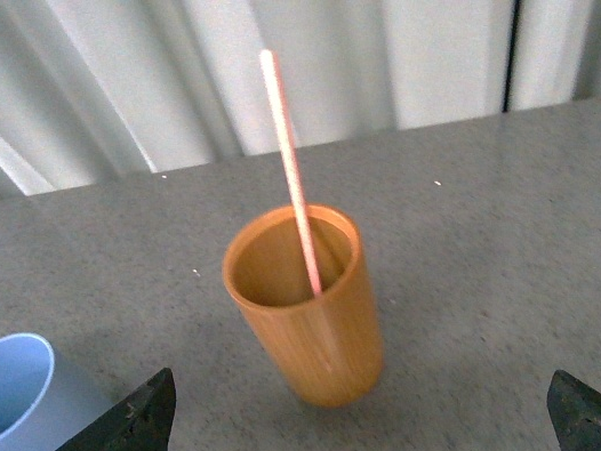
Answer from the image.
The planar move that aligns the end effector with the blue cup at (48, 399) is 6.4 inches left and 4.8 inches down.
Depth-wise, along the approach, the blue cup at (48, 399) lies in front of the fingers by 4.5 inches.
